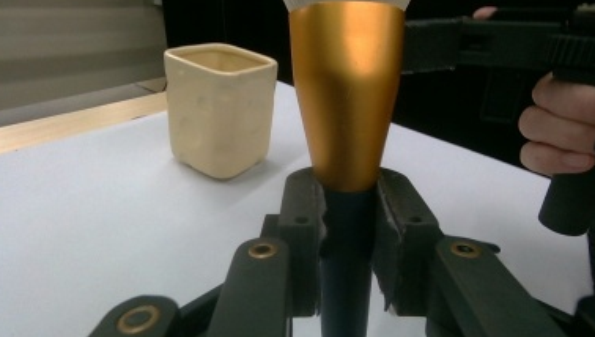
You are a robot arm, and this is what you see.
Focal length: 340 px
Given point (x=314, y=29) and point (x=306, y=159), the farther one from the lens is point (x=306, y=159).
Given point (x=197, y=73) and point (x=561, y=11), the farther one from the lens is point (x=197, y=73).
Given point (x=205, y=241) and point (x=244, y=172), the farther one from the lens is point (x=244, y=172).
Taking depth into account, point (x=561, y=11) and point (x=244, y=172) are 28.0 centimetres apart.
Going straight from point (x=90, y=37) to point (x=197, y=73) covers 138.4 centimetres.
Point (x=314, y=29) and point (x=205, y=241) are 22.6 centimetres apart.
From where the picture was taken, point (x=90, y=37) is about 137.6 centimetres away.
